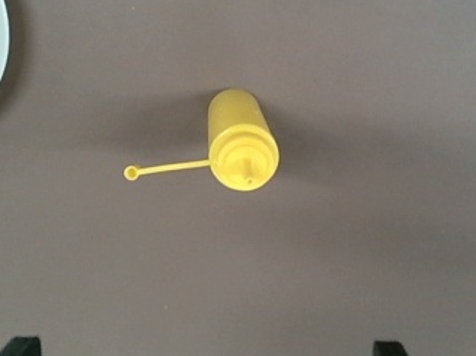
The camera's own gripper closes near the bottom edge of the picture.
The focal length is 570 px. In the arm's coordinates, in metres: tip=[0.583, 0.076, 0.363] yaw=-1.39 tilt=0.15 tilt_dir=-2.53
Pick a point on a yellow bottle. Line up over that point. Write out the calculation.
Yellow bottle: at (240, 160)
Going straight down, the gripper lands at: (209, 155)
Offset right in the picture ≈ 0.020 m
Offset up in the picture ≈ -0.001 m
Picture right, in the arm's axes = (cos(yaw), sin(yaw)) = (cos(-1.39), sin(-1.39)) = (0.180, -0.984)
Picture up, in the arm's axes = (-sin(yaw), cos(yaw)) = (0.984, 0.180)
Move = offset right × picture right + offset up × picture up = 0.020 × (0.180, -0.984) + (-0.001) × (0.984, 0.180) = (0.003, -0.020) m
Goal = tip + move = (0.583, 0.076) + (0.003, -0.020) = (0.586, 0.056) m
Length of the move = √(0.003² + (-0.020)²) = 0.02022 m
Lined up already (within 0.02 m)? 0.02022 ≥ 0.02, so no
